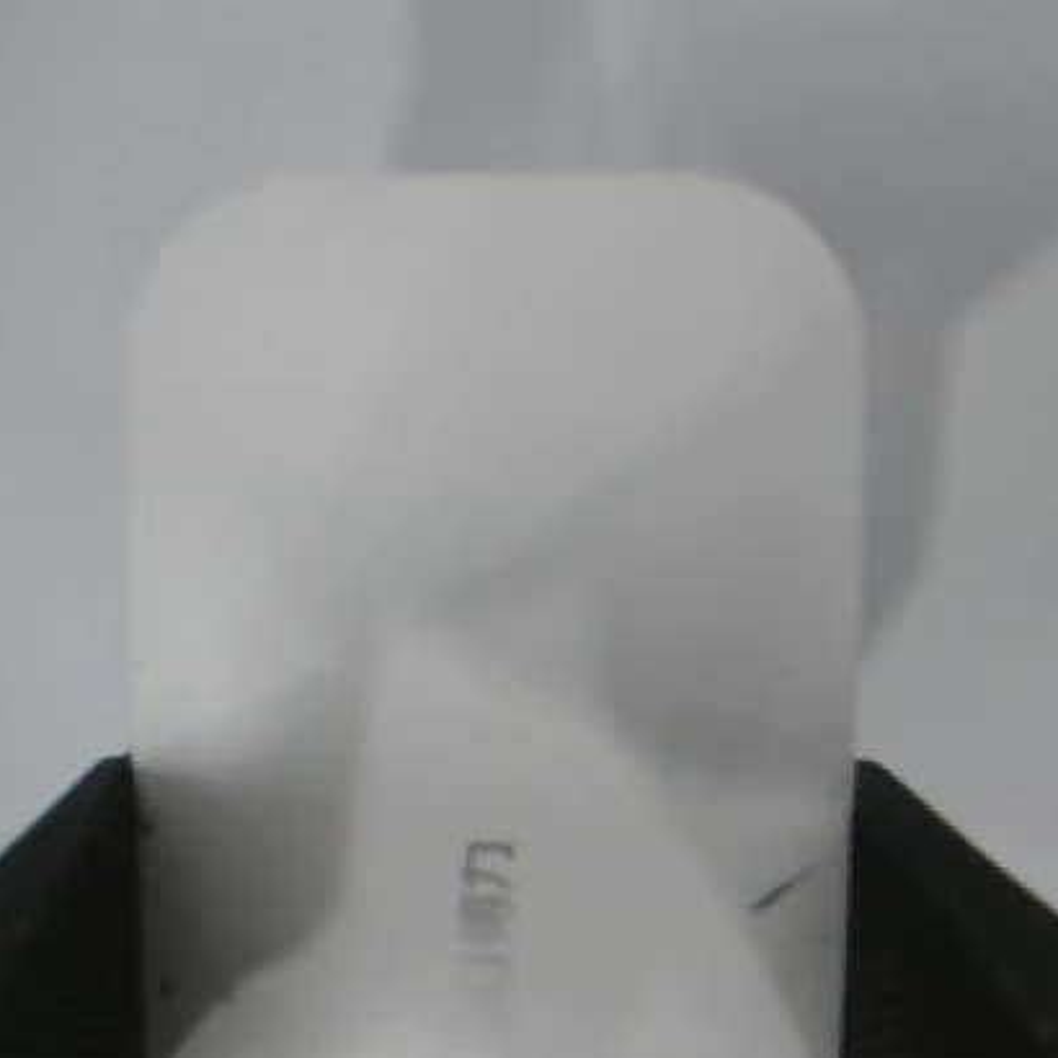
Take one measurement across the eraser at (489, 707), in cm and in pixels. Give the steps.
Actual size ≈ 5.9 cm
Endpoints: (132, 707), (852, 707)
Size in pixels = 852 - 132 = 720 px
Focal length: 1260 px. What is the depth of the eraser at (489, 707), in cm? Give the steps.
Depth = focal length * actual size / size in pixels = 1260 * 5.9 / 720 = 10.3 cm
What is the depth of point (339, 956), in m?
0.109
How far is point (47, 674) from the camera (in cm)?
19.5
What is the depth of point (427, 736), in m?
0.105
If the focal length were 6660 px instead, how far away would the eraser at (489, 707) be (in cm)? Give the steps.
Depth = focal length * actual size / size in pixels = 6660 * 5.9 / 720 = 54.6 cm
